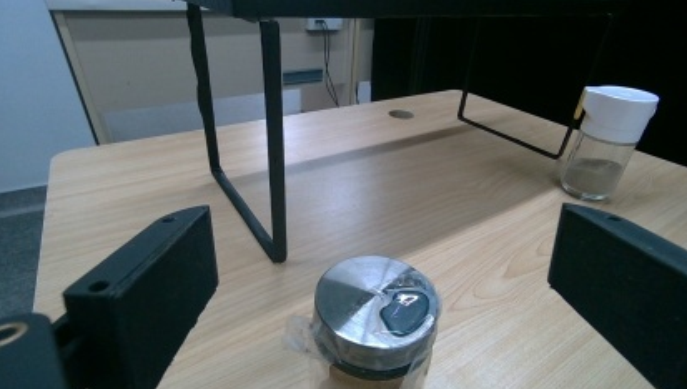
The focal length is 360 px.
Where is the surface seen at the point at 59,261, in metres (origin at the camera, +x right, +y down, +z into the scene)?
(-0.295, 0.070, 0.371)

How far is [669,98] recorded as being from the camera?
0.963 m

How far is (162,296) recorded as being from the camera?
0.070 metres

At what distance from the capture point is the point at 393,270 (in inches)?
8.14

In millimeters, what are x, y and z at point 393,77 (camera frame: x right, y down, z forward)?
(278, -652, 2012)

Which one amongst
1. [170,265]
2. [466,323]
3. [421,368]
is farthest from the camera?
[466,323]

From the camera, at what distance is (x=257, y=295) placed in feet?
1.143

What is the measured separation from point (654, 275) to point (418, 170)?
505mm

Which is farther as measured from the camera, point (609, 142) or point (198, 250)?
point (609, 142)

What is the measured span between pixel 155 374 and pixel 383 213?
1.313ft

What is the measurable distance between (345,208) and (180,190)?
0.770 ft

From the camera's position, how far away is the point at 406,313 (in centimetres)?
18.4

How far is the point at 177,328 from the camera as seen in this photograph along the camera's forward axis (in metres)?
0.076

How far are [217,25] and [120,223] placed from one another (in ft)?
4.888

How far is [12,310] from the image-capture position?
1.073m

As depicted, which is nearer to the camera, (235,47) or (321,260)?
(321,260)

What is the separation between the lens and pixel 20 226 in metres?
1.412

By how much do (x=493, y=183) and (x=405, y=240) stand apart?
20.9cm

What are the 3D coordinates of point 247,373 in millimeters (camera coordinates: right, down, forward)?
(-75, 140, 280)

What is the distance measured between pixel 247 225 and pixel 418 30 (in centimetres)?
152.5

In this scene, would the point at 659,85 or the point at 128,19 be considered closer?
the point at 659,85

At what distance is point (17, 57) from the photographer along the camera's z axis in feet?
4.335

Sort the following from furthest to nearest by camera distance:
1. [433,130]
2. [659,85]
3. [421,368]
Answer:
[659,85] > [433,130] > [421,368]
